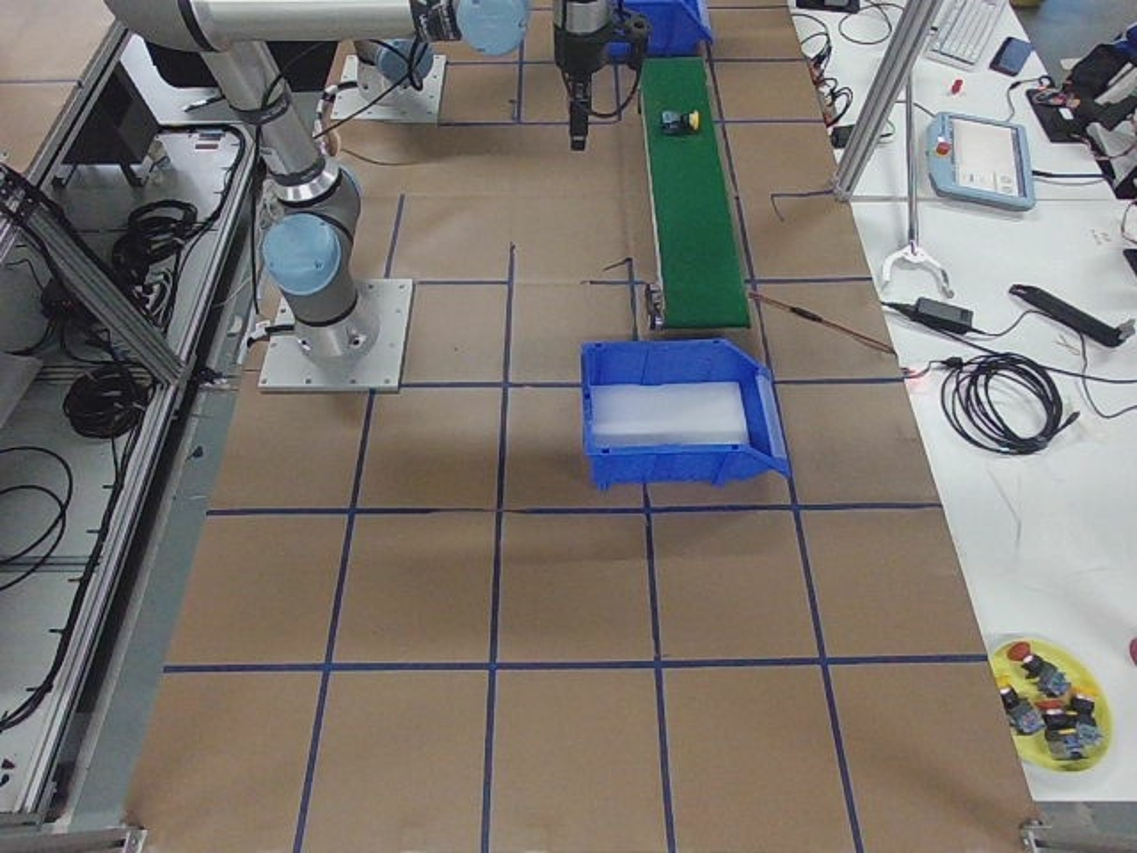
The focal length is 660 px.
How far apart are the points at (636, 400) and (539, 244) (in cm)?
44.2
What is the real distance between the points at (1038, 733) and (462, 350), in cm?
108.8
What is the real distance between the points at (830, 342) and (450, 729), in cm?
92.2
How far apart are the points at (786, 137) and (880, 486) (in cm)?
86.8
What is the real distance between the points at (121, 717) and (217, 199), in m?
1.68
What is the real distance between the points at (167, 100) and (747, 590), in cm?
316.0
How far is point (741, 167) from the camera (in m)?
1.45
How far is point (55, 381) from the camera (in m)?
1.96
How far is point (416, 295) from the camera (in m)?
1.28
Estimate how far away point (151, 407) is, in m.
1.93
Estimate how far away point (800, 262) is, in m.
1.31
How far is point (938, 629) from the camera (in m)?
0.96
